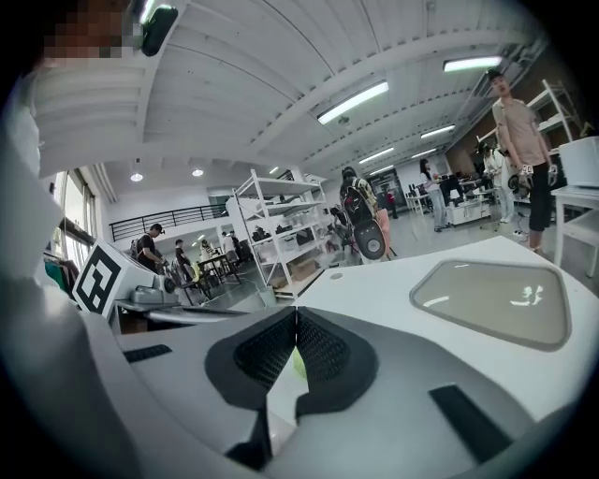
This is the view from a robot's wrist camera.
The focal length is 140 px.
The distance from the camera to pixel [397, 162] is 4572 mm.
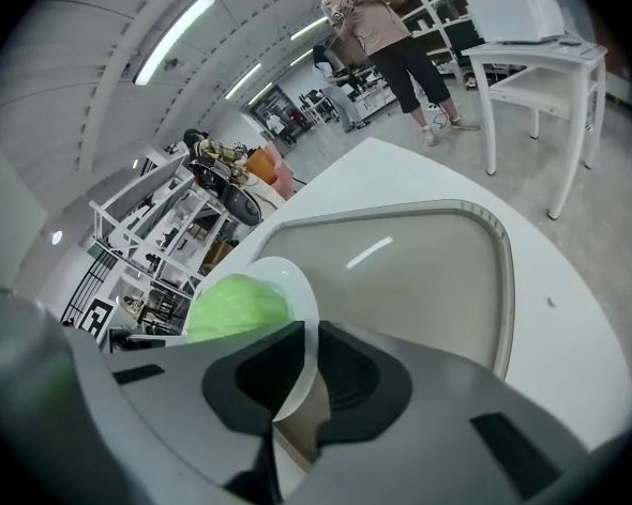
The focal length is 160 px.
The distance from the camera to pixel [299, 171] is 3085 mm.
